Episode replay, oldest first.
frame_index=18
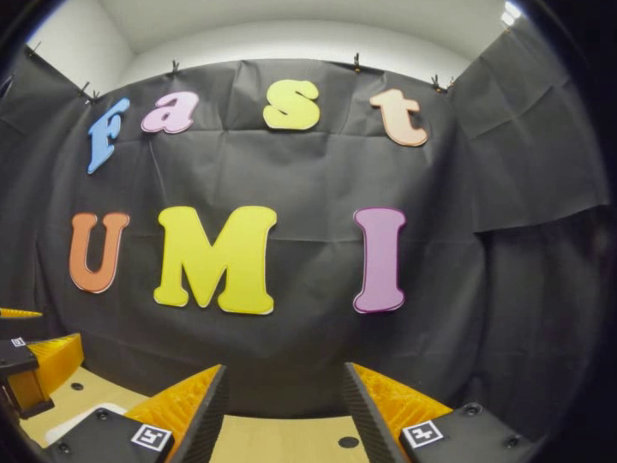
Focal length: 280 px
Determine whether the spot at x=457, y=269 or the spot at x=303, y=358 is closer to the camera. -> spot at x=303, y=358
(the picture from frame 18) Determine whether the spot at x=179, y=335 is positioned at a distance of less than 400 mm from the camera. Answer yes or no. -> no
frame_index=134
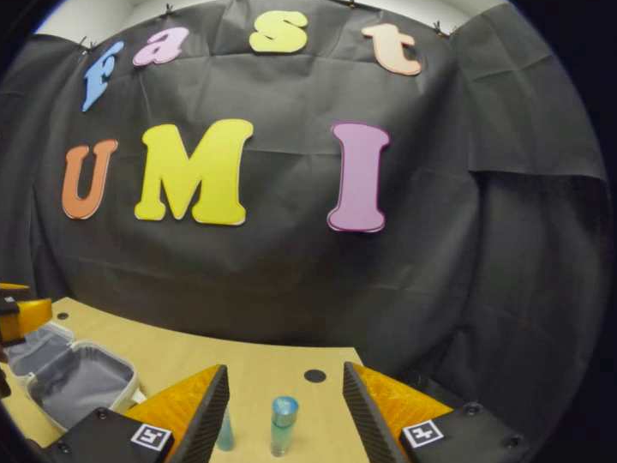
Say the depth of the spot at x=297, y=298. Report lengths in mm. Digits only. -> 773
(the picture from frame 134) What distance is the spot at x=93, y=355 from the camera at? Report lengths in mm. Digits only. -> 422
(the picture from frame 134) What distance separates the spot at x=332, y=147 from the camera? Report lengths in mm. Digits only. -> 749
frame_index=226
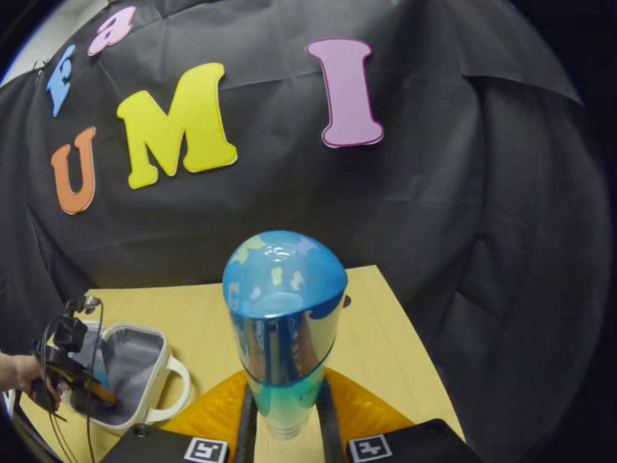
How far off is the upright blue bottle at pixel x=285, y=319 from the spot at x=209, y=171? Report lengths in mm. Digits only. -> 710
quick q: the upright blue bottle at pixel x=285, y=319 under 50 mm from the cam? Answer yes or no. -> no
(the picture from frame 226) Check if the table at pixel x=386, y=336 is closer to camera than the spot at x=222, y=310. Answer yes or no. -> yes
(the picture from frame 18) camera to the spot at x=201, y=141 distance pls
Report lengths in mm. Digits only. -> 862
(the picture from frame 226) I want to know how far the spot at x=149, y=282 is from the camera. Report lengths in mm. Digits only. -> 819
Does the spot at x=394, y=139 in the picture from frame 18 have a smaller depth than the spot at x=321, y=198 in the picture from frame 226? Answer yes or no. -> no
